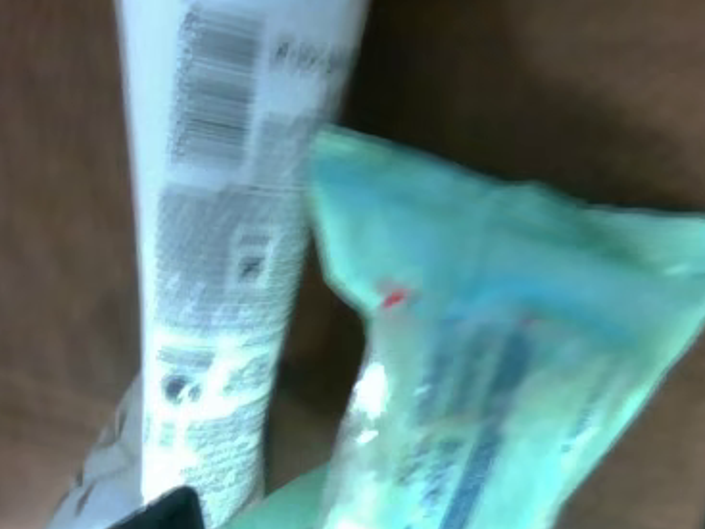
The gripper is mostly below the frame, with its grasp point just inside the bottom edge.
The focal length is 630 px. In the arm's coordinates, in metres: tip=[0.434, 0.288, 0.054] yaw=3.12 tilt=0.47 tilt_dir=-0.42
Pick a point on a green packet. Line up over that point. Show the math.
Green packet: pixel (536, 297)
Spot straight below the gripper: (496, 460)
Gap right in the image ≈ 0.003 m
Gap up in the image ≈ 0.028 m
Image right, in the arm's axes = (cos(yaw), sin(yaw)) = (cos(3.12), sin(3.12)) = (-1.000, 0.022)
Image up, in the arm's axes = (-sin(yaw), cos(yaw)) = (-0.022, -1.000)
Move = gap right · image right + gap up · image up = 0.003 · (-1.000, 0.022) + 0.028 · (-0.022, -1.000) = (-0.004, -0.028) m
Target = tip + move = (0.434, 0.288) + (-0.004, -0.028) = (0.430, 0.260) m
Distance to move = √((-0.004)² + (-0.028)²) = 0.028 m
Lined up before the move (within 0.02 m)? 0.028 ≥ 0.02, so no
